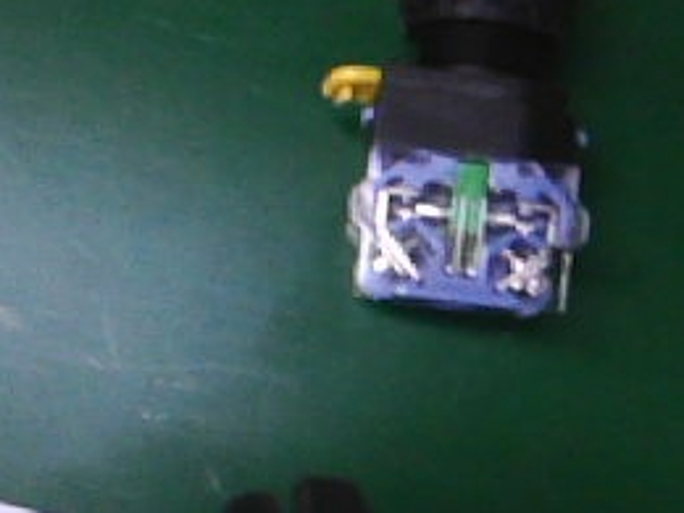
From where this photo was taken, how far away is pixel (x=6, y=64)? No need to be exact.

231mm

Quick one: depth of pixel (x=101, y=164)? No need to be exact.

229mm

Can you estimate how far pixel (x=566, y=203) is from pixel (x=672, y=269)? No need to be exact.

27mm

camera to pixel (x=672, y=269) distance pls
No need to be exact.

231mm

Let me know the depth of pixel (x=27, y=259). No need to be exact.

226mm

